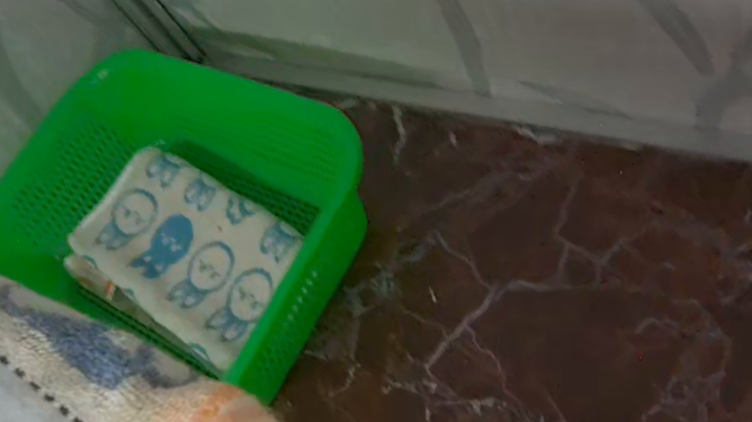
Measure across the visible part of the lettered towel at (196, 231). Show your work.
Actual size ≈ 12.7 cm
Edge pixels: (143, 313), (227, 186)
Size in pixels = sqrt((227 - 143)^2 + (313 - 186)^2) = 152 px
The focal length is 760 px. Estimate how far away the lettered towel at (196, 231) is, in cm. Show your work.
Distance = focal length * actual size / size in pixels = 760 * 12.7 / 152 = 63.5 cm
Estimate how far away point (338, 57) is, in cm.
78.0
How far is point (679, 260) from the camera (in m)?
0.549
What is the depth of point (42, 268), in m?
0.755
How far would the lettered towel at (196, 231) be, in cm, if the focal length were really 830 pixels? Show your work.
Distance = focal length * actual size / size in pixels = 830 * 12.7 / 152 = 69.3 cm
